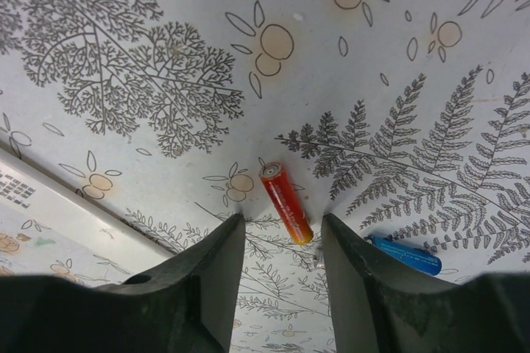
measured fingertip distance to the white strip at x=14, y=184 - 4.5in
